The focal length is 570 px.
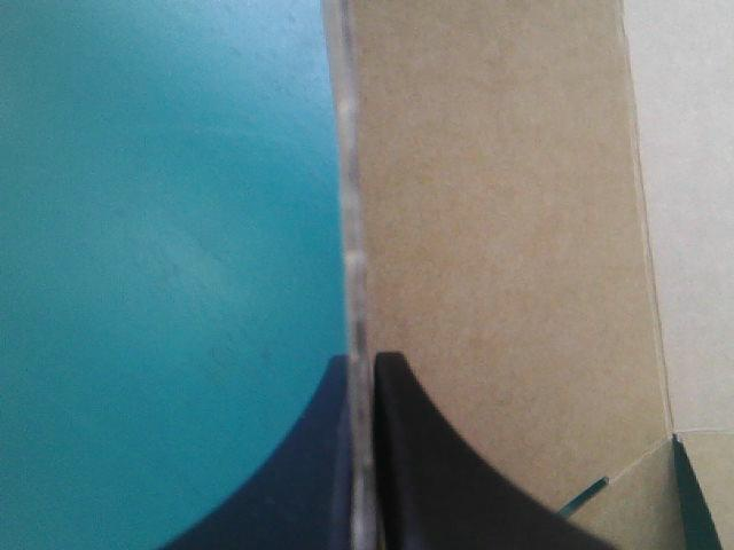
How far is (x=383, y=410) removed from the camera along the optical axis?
0.093 meters

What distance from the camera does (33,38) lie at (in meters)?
0.382

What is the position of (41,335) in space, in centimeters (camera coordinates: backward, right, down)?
(-40.3, -22.5, 6.2)

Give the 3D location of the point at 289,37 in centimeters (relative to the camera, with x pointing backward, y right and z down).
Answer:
(-32.4, -4.1, -11.9)

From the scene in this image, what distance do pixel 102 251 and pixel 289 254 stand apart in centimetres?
13.7

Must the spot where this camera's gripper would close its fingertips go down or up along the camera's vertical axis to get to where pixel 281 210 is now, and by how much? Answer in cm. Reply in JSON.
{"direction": "up", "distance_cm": 5.3}

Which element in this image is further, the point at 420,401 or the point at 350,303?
the point at 350,303

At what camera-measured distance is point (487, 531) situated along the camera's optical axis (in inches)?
2.36

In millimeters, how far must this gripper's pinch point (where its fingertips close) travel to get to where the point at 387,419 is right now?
30

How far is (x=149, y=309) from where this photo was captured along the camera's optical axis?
1.220 feet

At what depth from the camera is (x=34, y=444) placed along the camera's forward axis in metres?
0.415

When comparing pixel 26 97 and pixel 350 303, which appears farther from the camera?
pixel 26 97

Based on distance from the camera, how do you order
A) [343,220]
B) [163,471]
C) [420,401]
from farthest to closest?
[163,471] > [343,220] > [420,401]

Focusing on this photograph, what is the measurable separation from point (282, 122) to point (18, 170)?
0.204 m

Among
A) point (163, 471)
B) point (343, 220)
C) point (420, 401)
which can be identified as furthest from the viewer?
point (163, 471)

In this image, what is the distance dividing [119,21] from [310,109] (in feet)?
0.469

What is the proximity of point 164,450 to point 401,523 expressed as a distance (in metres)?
0.355

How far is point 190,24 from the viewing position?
343mm

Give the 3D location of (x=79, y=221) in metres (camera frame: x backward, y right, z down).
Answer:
(-0.384, -0.189, -0.017)

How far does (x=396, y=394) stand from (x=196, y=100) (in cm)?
29.6

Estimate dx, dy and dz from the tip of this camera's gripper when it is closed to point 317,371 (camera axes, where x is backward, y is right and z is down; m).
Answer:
(-0.216, -0.028, 0.043)

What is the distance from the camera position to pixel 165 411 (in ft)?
1.228

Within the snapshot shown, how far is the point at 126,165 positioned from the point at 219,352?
0.135m

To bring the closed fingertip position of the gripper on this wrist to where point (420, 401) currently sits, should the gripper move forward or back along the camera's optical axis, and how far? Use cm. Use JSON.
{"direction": "back", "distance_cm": 2.6}

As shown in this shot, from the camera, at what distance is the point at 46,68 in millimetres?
381

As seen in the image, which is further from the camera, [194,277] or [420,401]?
[194,277]

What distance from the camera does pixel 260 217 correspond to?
0.339 m
